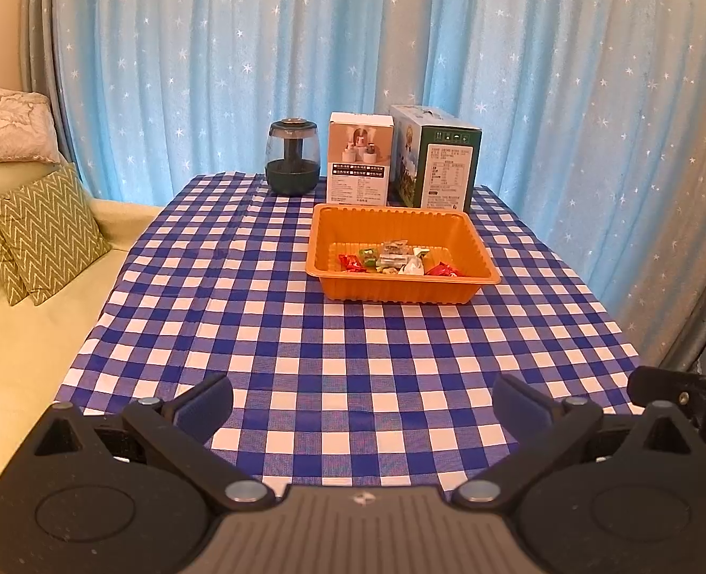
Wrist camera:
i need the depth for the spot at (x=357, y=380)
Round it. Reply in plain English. It's roughly 46 cm from the lens.
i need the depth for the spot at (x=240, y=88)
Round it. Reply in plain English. It's roughly 106 cm from the lens.
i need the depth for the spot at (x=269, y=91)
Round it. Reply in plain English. It's roughly 104 cm from the lens.
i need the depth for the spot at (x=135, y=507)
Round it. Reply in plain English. It's roughly 5 cm from the lens.
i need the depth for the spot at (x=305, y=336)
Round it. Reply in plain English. It's roughly 52 cm from the lens.
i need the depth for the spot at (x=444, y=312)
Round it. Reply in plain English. It's roughly 57 cm from the lens.
